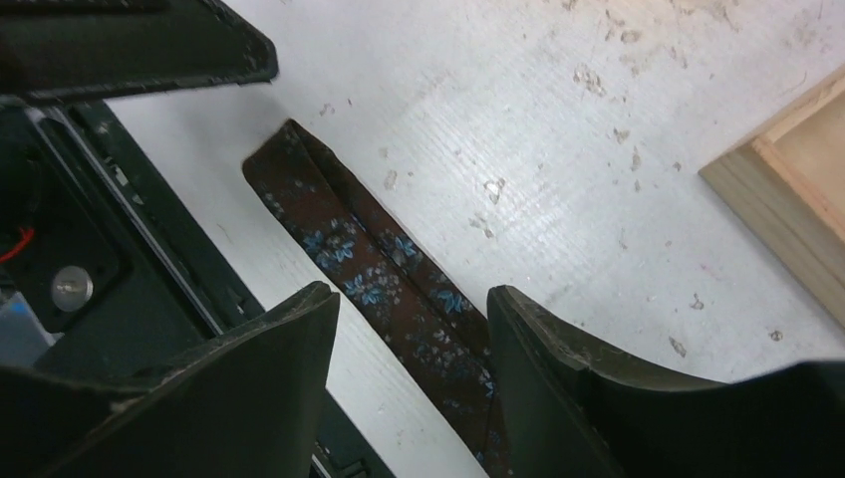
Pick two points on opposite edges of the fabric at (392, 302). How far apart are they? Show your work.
True size ~ 4.7 cm
Edges: (369, 322), (435, 266)
Size in the image = sqrt((435 - 369)**2 + (322 - 266)**2) = 87 px
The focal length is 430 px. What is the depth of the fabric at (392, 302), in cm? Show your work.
Depth = focal length * true size / size in the image = 430 * 4.7 / 87 = 23.2 cm
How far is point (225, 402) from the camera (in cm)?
6.7
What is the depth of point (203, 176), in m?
0.277
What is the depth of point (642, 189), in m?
0.226
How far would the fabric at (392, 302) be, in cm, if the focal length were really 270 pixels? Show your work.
Depth = focal length * true size / size in the image = 270 * 4.7 / 87 = 14.6 cm
